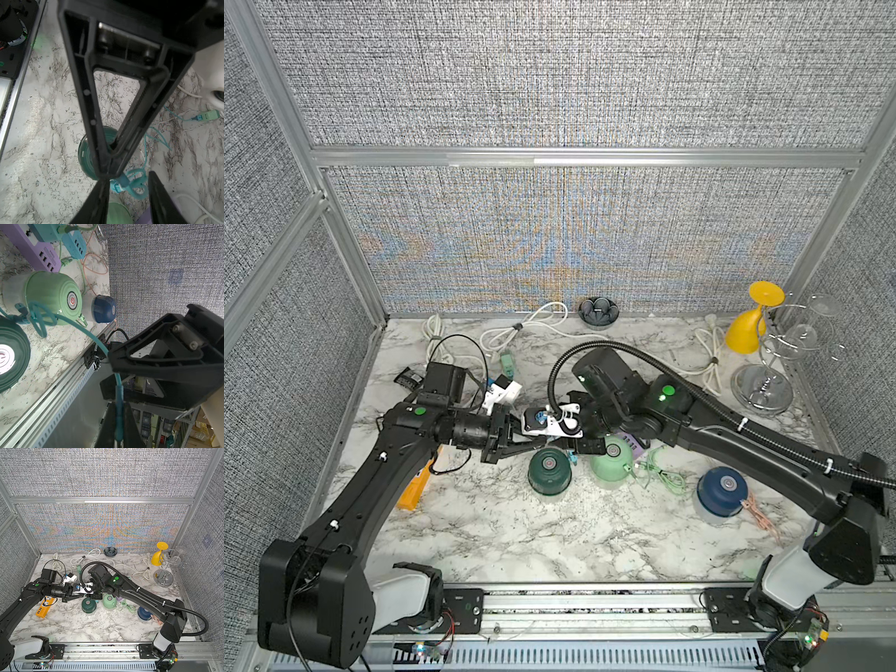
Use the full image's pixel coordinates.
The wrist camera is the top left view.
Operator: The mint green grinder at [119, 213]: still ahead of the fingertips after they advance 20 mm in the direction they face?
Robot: yes
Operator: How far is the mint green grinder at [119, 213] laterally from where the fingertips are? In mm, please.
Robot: 17 left
